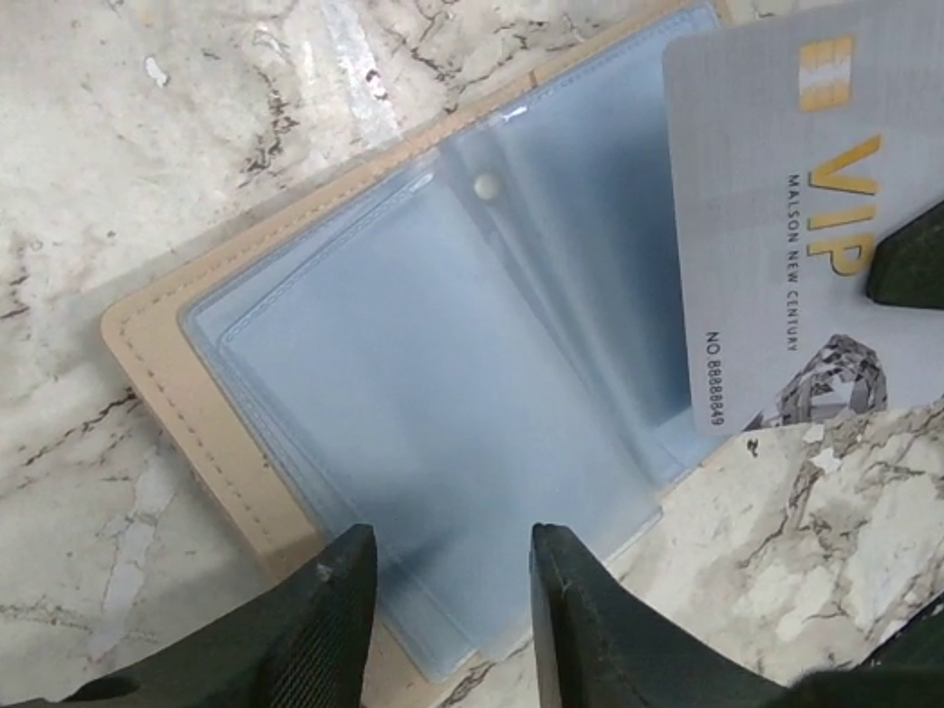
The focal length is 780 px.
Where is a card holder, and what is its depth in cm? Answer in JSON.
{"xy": [443, 344], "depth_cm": 16.1}
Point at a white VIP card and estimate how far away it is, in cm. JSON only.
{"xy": [831, 98], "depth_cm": 13.3}
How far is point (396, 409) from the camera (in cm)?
15.8
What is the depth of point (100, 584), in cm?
14.2
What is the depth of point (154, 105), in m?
0.14
